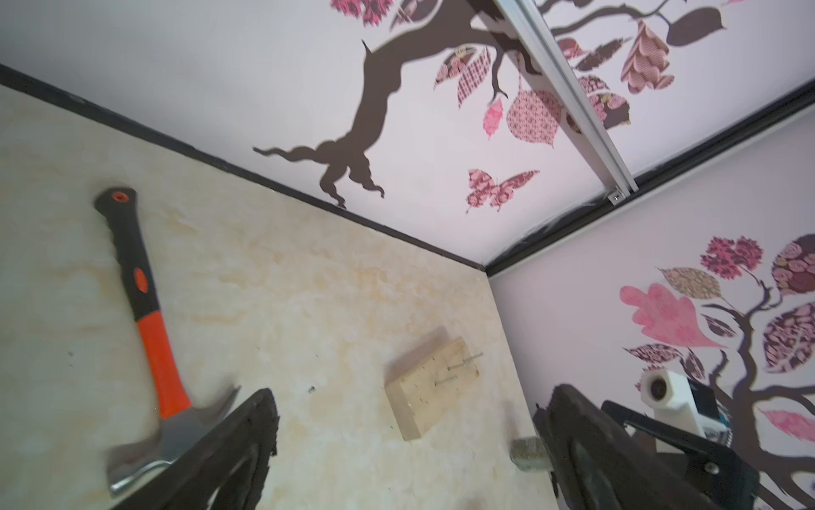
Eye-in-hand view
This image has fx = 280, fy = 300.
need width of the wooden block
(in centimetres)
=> 8.7 centimetres
